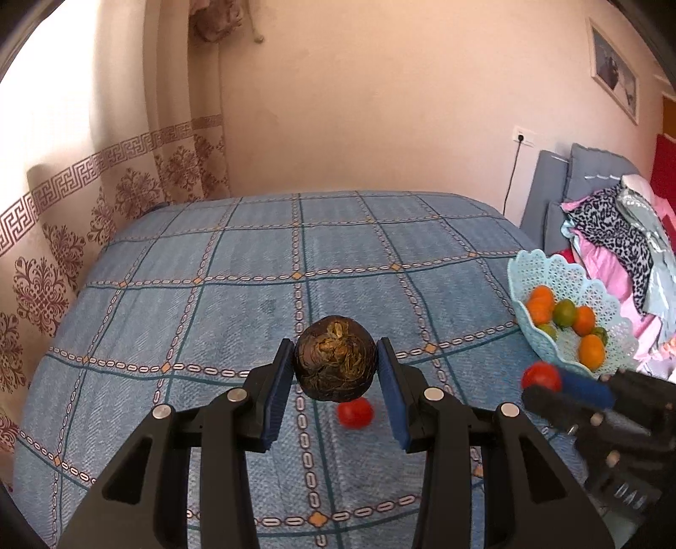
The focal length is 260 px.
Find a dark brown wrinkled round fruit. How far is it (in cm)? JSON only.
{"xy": [334, 365], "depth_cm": 10.4}
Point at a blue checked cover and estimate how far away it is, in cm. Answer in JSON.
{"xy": [193, 296], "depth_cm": 27.0}
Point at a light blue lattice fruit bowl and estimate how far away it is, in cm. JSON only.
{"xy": [531, 269], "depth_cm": 27.0}
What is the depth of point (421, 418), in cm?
7.0
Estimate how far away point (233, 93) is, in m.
0.823
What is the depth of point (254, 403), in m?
0.077
